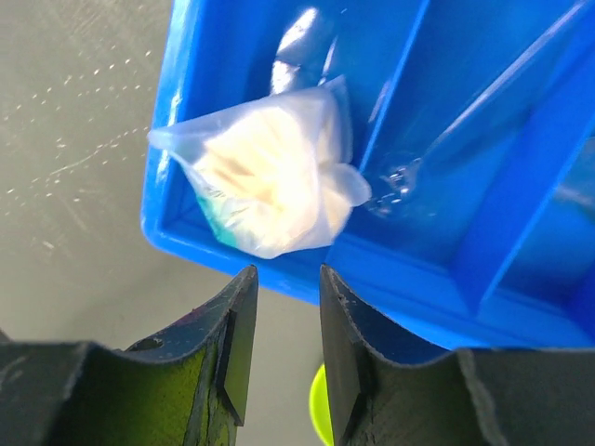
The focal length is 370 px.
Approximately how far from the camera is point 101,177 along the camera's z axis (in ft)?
0.852

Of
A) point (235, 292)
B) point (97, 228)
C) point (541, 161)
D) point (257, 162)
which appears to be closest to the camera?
point (235, 292)

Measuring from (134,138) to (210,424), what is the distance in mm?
225

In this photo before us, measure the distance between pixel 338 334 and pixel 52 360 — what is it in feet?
0.219

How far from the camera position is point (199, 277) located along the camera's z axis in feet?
0.909

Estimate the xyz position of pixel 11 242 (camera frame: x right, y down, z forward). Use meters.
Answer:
(-0.230, 0.014, 0.290)

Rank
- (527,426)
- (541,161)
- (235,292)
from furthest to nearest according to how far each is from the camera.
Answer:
(541,161) > (235,292) > (527,426)

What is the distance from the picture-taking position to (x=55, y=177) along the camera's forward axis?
0.869ft

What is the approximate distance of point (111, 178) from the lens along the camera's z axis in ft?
0.850

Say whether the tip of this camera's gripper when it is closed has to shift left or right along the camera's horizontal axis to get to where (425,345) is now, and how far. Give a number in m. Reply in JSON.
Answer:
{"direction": "right", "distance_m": 0.030}

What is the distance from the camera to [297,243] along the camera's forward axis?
15.0 cm

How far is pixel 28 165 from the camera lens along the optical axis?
0.868 ft

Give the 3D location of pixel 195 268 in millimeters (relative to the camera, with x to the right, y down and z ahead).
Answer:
(-77, 32, 275)

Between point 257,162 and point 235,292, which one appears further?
point 257,162

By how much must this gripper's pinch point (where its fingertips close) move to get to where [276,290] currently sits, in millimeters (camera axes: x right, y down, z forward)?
(-6, 10, 24)

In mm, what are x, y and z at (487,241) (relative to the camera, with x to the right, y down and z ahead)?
(105, 8, 199)

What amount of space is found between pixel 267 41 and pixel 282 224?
0.125m

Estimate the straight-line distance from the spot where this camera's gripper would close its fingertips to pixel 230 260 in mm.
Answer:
35

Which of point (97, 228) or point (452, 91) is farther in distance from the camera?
point (97, 228)

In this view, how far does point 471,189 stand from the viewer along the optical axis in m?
0.223

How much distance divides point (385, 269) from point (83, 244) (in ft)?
0.752

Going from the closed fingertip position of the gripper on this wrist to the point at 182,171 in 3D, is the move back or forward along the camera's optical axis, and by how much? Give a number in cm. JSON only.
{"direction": "forward", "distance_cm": 2.0}

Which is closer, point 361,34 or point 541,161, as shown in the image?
point 541,161

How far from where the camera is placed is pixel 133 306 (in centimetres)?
29.6

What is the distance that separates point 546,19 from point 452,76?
0.051 m

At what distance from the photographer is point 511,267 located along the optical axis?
236mm

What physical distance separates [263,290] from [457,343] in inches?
5.69
